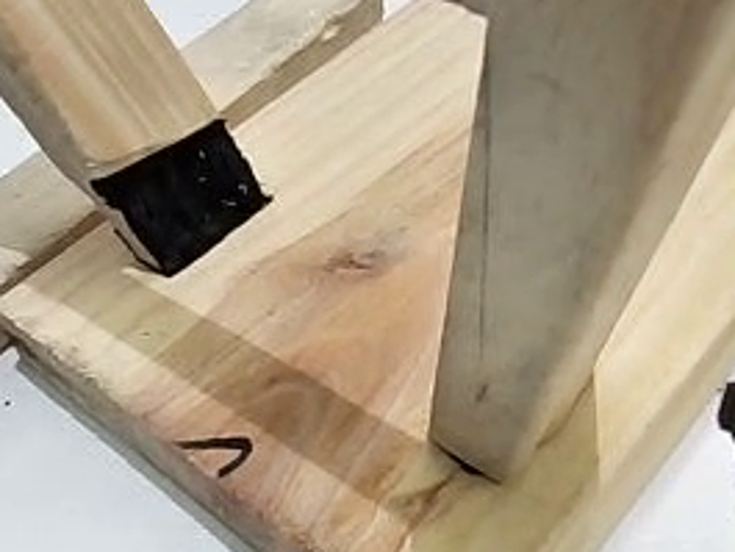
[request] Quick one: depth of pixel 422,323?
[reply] 18.3 centimeters
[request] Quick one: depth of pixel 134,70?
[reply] 19.1 centimeters
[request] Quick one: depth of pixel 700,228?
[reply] 19.4 centimeters
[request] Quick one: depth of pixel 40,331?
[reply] 19.1 centimeters
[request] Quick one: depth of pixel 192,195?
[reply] 20.2 centimeters
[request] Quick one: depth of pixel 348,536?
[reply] 14.9 centimeters
